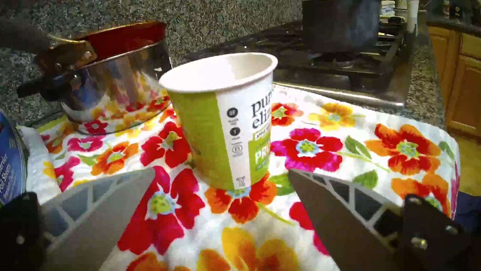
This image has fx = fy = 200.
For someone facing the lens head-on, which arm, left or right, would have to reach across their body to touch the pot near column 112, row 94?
left
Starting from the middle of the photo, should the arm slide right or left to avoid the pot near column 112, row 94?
right
